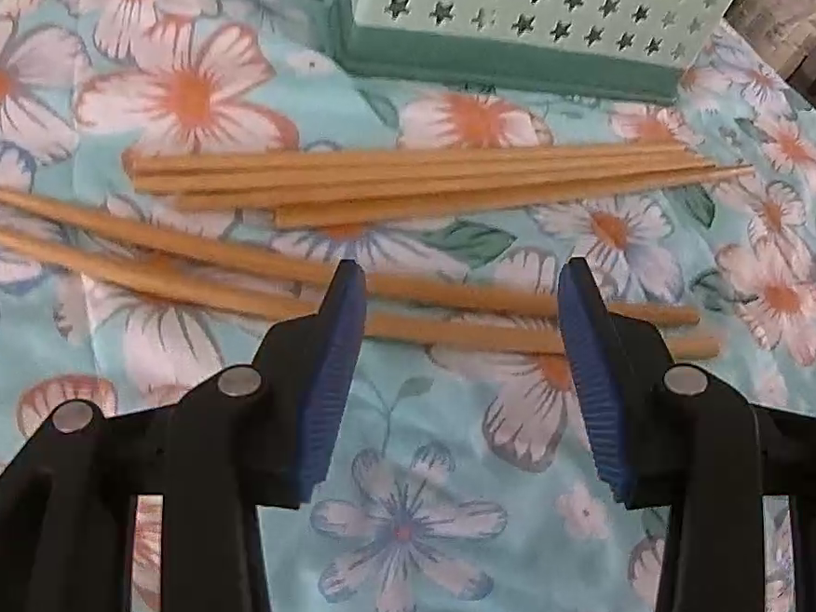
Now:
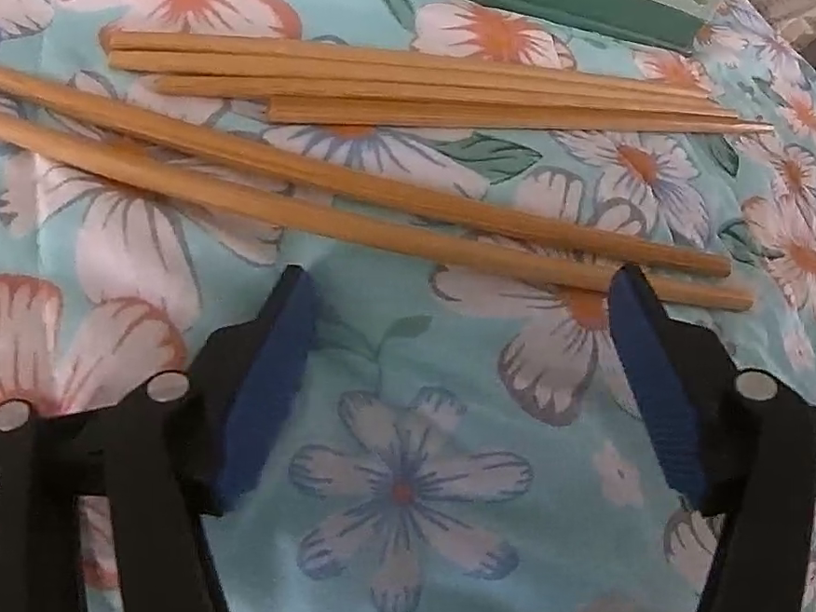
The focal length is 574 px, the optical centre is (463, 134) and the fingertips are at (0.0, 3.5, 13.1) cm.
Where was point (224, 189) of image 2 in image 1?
[241, 295]
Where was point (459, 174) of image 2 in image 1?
[442, 262]
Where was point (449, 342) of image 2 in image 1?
[445, 402]
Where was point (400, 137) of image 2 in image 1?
[388, 233]
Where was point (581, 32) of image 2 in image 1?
[560, 101]
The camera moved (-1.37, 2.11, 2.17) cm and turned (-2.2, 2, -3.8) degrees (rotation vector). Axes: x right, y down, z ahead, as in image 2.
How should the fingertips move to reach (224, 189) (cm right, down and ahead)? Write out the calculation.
In image 1: (241, 295)
Lens distortion: too large to triangulate
Estimated depth ≈ 11.4 cm
Right of the camera ≈ -5.1 cm
Down from the camera ≈ 1.2 cm
Offset = (right, down, depth) − fingertips = (-5.1, 1.2, 11.4) − (0.0, 3.5, 13.1) = (-5.1, -2.3, -1.7) cm
If I closed now, would that point be between the fingertips? no
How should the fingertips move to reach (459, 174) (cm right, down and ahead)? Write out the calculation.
In image 1: (442, 262)
Lens distortion: small
Corrected for the turn = (442, 262) rotated by (2.2, -2, 3.8) degrees = (414, 237)
Disparity in y = 237 − 174 = 63 px
Pixels from centre = 237 − 134 = 103 px
Depth = (focal length × move down − pixels from centre × move ahead) / disparity = (574 × 2.11 − 103 × 2.17) / 63 = (1211.14 − 223.51) / 63 = 987.63 / 63 = 15.7 cm
Right of the camera = (x − centre x) × depth / focal length = (459 − 463) × 15.7 / 574 = -0.1 cm
Down from the camera = (y − centre y) × depth / focal length = (174 − 134) × 15.7 / 574 = 1.1 cm
Offset = (right, down, depth) − fingertips = (-0.1, 1.1, 15.7) − (0.0, 3.5, 13.1) = (-0.1, -2.4, 2.6) cm
If I closed now, would that point be between the fingertips? no
